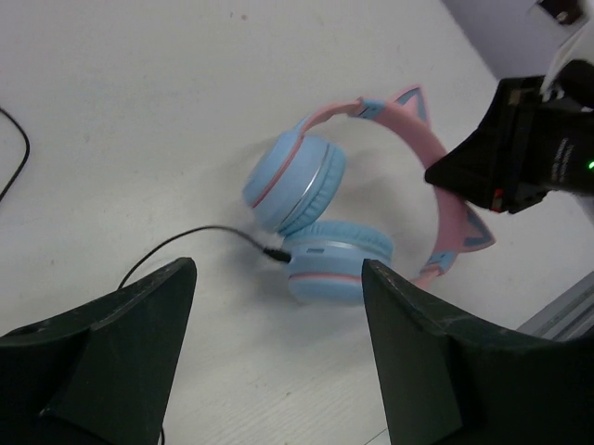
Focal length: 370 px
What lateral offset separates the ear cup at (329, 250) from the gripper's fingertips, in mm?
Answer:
Close to 32 mm right.
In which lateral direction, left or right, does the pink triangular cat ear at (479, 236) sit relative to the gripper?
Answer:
Right, no doubt.
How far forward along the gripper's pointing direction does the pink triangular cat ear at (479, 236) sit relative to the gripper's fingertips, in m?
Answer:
Roughly 0.130 m ahead of the tips.
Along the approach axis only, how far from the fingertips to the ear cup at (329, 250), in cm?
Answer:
That'd be 6.6 cm.
